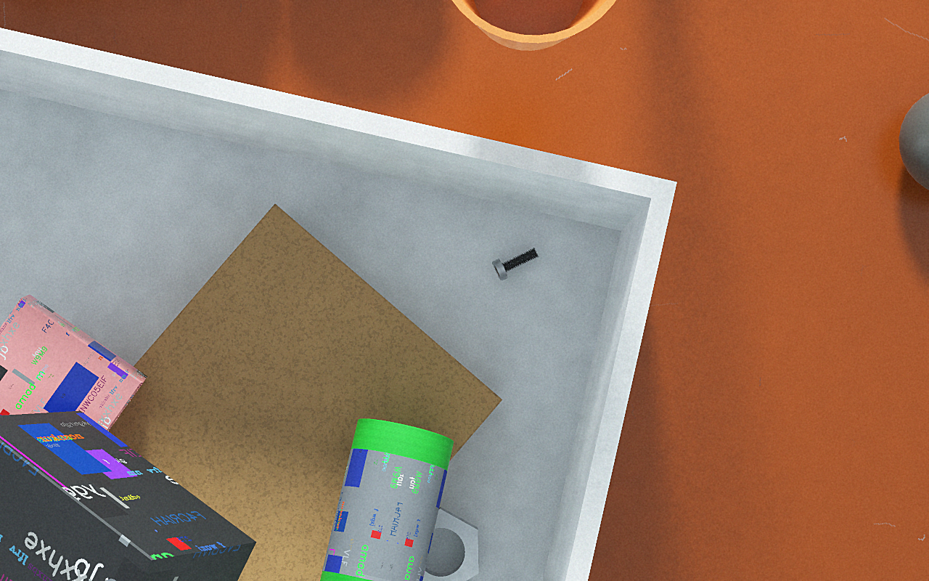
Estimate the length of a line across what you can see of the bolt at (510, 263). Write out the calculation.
Physical size ≈ 2.4 cm
Opposite edges: (495, 271), (536, 251)
Size in pixels = √((536 − 495)² + (271 − 251)²) = 46 px
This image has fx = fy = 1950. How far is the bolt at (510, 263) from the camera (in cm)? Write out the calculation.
Distance = focal length × physical size ÷ size in pixels = 1950 × 2.4 ÷ 46 = 101.7 cm
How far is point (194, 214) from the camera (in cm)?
103.3
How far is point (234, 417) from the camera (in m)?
0.983
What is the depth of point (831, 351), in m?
1.032
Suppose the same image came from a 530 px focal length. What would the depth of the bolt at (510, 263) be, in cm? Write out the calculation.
Distance = focal length × physical size ÷ size in pixels = 530 × 2.4 ÷ 46 = 27.7 cm
